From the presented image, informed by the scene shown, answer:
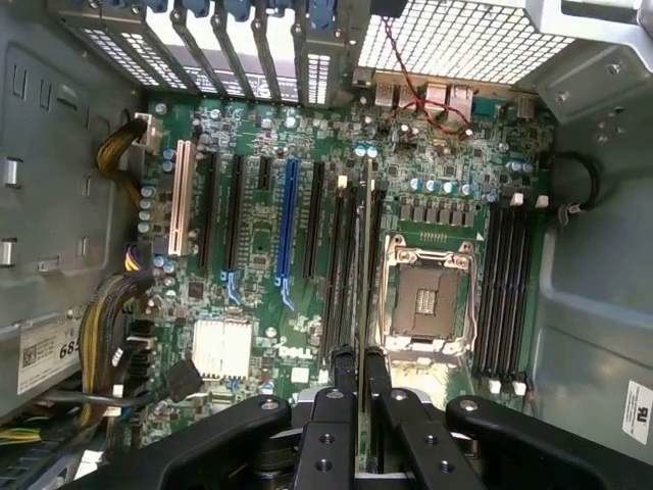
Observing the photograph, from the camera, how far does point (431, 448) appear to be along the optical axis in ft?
0.268

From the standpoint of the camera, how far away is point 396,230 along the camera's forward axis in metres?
0.318

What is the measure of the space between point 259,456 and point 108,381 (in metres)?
0.190

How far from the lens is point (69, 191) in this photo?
0.233 m

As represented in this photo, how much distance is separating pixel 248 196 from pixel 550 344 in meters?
0.258

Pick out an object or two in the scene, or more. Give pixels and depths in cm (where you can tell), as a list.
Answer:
- green motherboard (255,154): 31.2 cm
- socket (427,297): 32.0 cm
- ram (364,265)

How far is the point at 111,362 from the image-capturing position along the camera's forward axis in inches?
9.57

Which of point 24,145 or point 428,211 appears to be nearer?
point 24,145

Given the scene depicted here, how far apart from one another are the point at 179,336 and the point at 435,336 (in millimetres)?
203

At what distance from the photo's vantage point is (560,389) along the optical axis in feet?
0.939

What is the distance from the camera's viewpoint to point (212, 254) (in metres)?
0.313

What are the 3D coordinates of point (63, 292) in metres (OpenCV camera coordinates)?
(-0.156, 0.026, 0.237)

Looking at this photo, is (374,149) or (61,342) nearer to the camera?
(61,342)

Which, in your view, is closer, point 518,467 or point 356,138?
point 518,467

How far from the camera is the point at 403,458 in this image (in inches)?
3.35

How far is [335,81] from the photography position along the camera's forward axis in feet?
0.829

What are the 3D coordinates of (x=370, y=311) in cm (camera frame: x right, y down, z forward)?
(3.6, 4.9, 31.8)

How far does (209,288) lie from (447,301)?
189 millimetres
